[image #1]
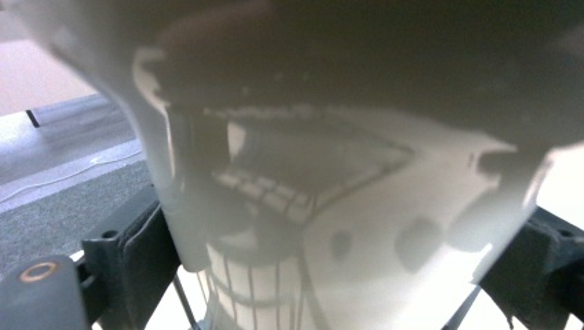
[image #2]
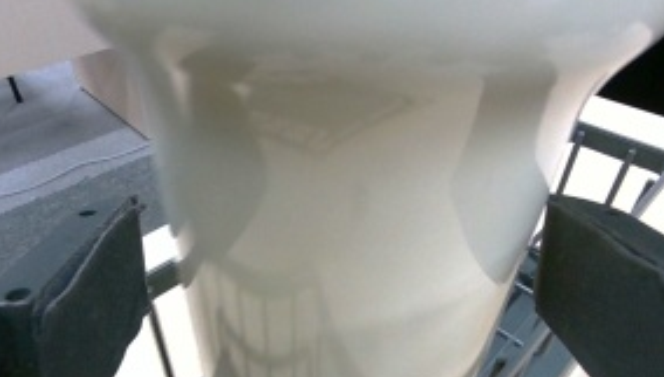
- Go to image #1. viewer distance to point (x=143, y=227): 0.07 m
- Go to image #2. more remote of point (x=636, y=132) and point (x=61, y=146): Point (x=61, y=146)
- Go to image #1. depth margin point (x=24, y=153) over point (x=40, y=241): 0.39 m
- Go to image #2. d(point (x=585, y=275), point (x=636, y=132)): 0.42 m
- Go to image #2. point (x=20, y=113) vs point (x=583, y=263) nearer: Point (x=583, y=263)
